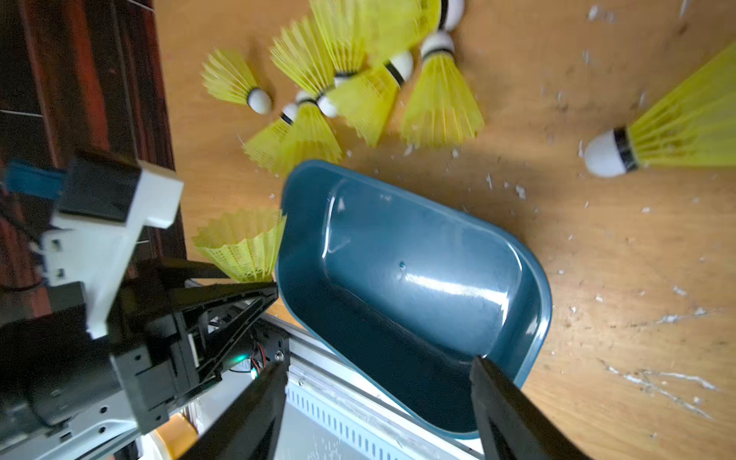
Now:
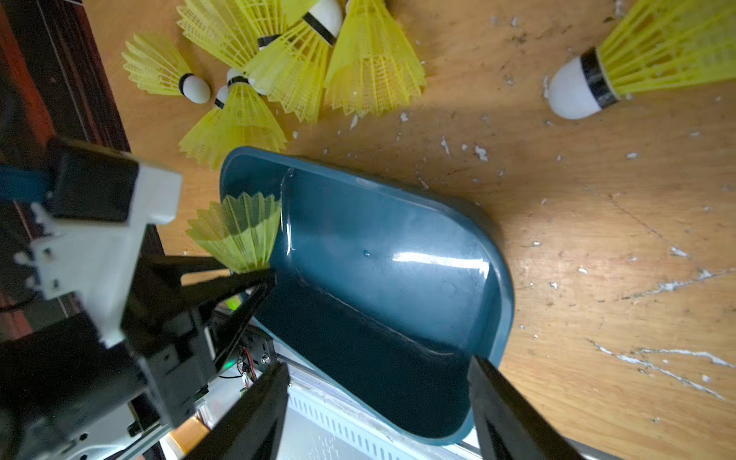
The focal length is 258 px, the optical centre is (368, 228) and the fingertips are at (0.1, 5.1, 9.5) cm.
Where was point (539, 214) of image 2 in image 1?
[565, 247]
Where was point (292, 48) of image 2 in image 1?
[372, 88]
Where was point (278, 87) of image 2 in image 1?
[356, 117]
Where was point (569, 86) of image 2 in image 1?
[602, 151]
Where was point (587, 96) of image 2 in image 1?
[616, 161]
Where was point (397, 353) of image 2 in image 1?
[421, 359]
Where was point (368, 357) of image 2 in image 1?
[396, 359]
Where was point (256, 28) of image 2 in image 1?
[335, 62]
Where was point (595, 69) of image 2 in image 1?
[622, 142]
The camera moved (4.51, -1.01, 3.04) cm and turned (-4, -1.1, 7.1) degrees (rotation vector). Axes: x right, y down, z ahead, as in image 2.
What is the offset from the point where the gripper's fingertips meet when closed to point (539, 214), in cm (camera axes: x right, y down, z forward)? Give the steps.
Same point in image 1: (565, 247)
Lens distortion: small
With the camera's turn undone = (565, 247) rotated by (4, 1.1, -7.1) degrees = (573, 204)
Disparity in x = 573 - 539 = 34 px
Pixels from centre = 573 - 368 = 205 px
Depth = (focal length * move right - pixels from centre * move ahead) / disparity = (258 * 4.51 - 205 * 3.04) / 34 = (1163.58 - 623.2) / 34 = 540.38 / 34 = 15.9 cm
Right of the camera = (x - centre x) * depth / focal length = (539 - 368) * 15.9 / 258 = 10.5 cm
Down from the camera = (y - centre y) * depth / focal length = (214 - 228) * 15.9 / 258 = -0.9 cm
Offset = (right, down, depth) - fingertips = (10.5, -0.9, 15.9) - (0.1, 5.1, 9.5) = (10.4, -6.0, 6.4) cm
Between the fingers? no
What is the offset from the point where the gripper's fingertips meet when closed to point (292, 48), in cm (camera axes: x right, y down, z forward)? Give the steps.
Same point in image 1: (372, 88)
Lens distortion: small
With the camera's turn undone = (372, 88) rotated by (4, 1.1, -7.1) degrees = (358, 64)
Disparity in x = 358 - 292 = 66 px
Pixels from centre = 358 - 368 = -10 px
Depth = (focal length * move right - pixels from centre * move ahead) / disparity = (258 * 4.51 - (-10) * 3.04) / 66 = (1163.58 - (-30.4)) / 66 = 1193.98 / 66 = 18.1 cm
Right of the camera ~ -5.4 cm
Down from the camera ~ -11.8 cm
Offset = (right, down, depth) - fingertips = (-5.4, -11.8, 18.1) - (0.1, 5.1, 9.5) = (-5.5, -16.9, 8.6) cm
Between the fingers? no
